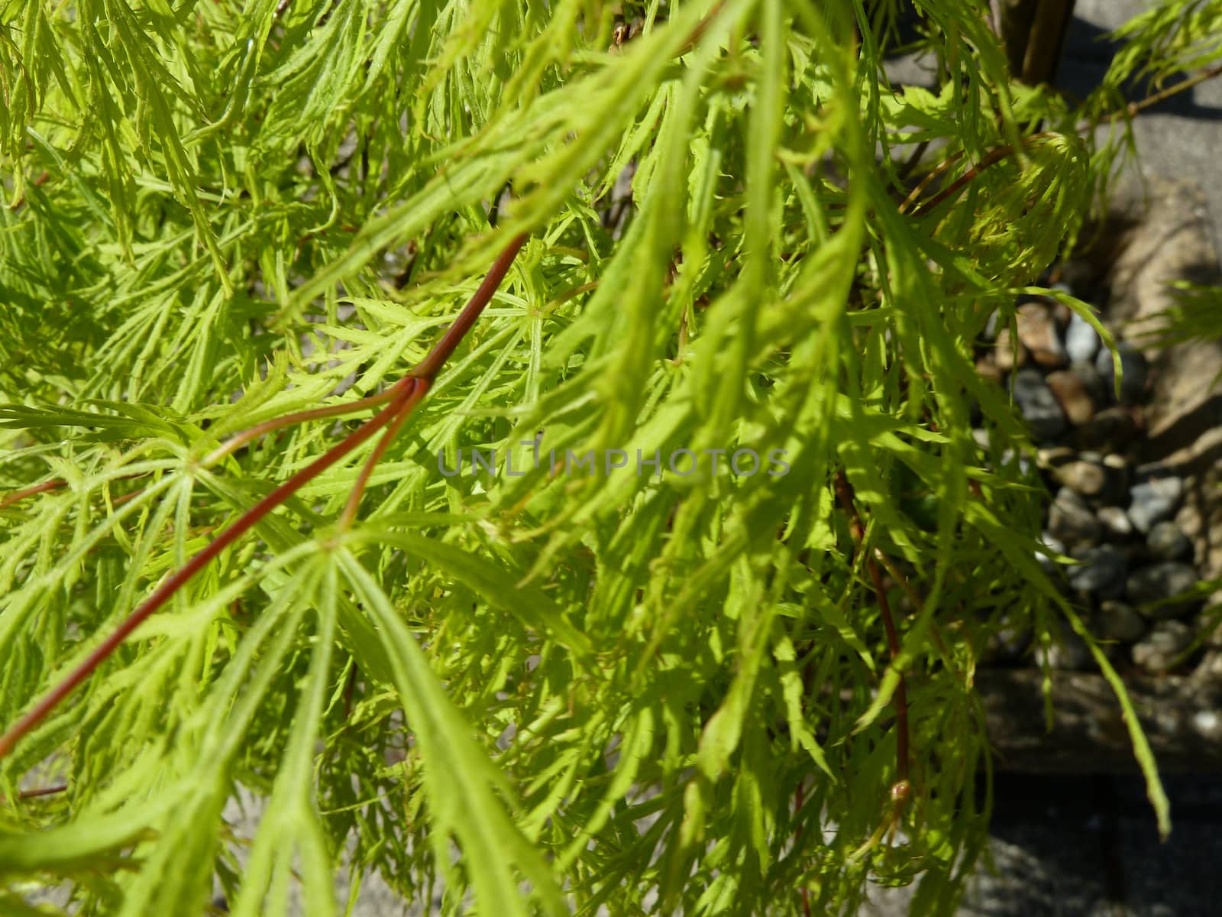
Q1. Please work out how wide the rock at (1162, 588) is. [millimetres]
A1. 27

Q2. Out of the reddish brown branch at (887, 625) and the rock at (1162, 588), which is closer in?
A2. reddish brown branch

